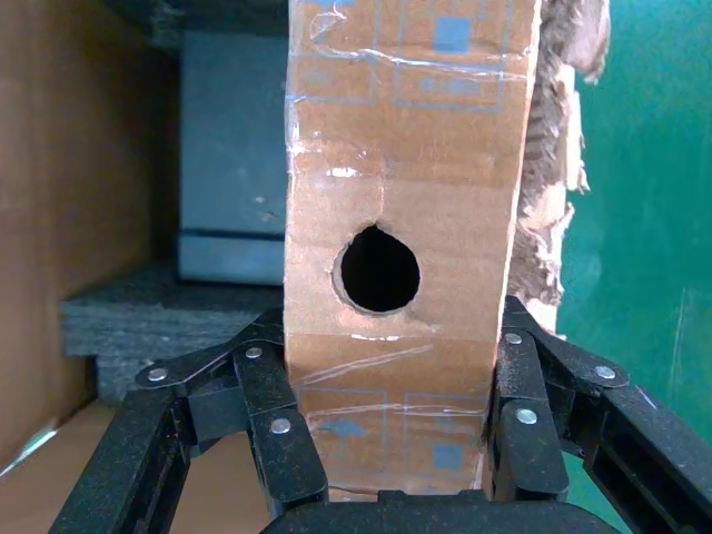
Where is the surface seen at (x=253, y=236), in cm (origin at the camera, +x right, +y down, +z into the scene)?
(-8.6, -2.6, 41.2)

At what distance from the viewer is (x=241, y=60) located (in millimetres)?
385

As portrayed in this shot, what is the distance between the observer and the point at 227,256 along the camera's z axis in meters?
0.410

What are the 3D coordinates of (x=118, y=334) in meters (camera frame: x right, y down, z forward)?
(-0.171, 0.049, 0.354)

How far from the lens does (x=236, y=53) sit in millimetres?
383

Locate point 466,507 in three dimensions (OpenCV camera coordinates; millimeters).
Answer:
(16, 35, 70)

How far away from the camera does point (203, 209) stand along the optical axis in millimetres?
411

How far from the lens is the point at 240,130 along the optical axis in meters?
0.400

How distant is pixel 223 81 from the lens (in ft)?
1.278

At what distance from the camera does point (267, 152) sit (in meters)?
0.405

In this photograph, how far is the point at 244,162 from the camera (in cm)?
40.5

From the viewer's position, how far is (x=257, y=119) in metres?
0.398
